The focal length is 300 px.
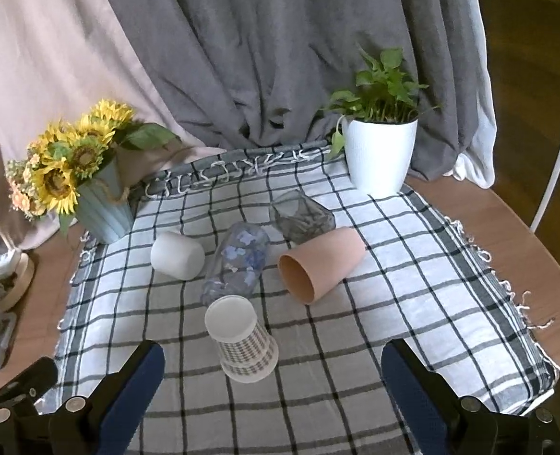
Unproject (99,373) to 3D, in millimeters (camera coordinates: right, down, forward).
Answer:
(-261, 203, 329)

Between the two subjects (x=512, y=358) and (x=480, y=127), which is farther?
(x=480, y=127)

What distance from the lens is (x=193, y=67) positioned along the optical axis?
49.1 centimetres

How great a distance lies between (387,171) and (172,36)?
47.1 centimetres

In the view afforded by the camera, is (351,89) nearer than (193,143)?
Yes

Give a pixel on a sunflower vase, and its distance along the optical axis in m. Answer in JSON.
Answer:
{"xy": [95, 190], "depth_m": 0.466}

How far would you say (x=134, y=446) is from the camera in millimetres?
249

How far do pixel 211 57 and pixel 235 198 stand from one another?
0.972 feet

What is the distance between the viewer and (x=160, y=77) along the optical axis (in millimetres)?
551

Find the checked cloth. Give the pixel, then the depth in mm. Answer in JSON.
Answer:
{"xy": [340, 387], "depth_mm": 292}

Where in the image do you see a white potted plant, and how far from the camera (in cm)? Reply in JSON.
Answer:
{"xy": [381, 152], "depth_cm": 48.1}

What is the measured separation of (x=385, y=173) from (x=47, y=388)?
553 mm

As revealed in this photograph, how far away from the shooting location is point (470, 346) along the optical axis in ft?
0.971

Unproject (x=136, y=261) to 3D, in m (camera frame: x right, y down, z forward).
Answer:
(-0.265, 0.058, 0.498)

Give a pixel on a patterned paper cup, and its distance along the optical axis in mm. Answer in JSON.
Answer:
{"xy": [242, 339], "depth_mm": 267}

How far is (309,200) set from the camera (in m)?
0.475

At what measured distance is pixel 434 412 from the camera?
0.063 meters

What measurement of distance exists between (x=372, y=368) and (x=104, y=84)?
0.679 m

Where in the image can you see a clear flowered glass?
(237, 260)

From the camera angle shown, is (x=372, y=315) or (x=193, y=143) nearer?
(x=372, y=315)

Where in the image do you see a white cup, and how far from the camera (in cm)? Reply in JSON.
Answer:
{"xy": [178, 255], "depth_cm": 41.7}

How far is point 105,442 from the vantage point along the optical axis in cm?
5.4

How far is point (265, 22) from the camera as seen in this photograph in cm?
45.9
